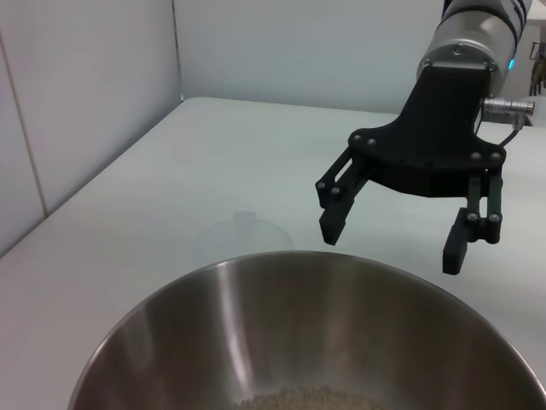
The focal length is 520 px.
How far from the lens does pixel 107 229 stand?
52.1 cm

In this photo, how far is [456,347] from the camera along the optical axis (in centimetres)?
29.6

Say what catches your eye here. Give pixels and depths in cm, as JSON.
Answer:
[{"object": "bowl", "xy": [299, 325], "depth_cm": 34.2}]

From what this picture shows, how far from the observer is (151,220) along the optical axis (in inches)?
21.05

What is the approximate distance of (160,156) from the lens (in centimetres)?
65.8

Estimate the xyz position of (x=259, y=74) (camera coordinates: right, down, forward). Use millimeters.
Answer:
(-12, -208, 819)

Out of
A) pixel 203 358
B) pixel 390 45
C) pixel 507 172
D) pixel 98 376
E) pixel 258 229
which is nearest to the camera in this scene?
pixel 98 376

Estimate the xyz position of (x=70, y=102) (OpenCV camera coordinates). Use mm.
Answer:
(-211, -113, 562)

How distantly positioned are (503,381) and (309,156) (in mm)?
422

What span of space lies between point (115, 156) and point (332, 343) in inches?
17.08

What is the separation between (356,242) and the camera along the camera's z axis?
50.1cm

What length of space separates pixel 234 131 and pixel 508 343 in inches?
20.18

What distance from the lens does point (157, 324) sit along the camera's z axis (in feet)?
0.96

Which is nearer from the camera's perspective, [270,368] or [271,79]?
[270,368]

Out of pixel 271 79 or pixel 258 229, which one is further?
pixel 271 79

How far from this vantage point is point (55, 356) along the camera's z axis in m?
0.38

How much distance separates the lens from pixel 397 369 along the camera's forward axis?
12.83 inches

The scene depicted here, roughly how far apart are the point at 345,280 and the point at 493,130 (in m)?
0.49
